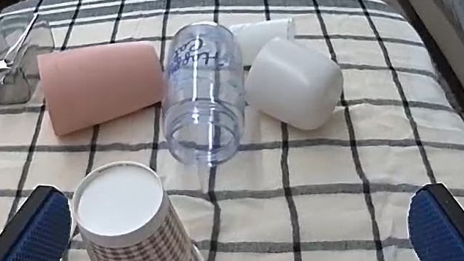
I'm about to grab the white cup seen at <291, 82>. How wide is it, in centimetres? 7.8 centimetres.
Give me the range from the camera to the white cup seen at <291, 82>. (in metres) 0.365 metres.
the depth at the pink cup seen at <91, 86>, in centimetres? 36.8 centimetres.
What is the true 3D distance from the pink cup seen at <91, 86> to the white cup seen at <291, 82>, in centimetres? 16.6 centimetres.
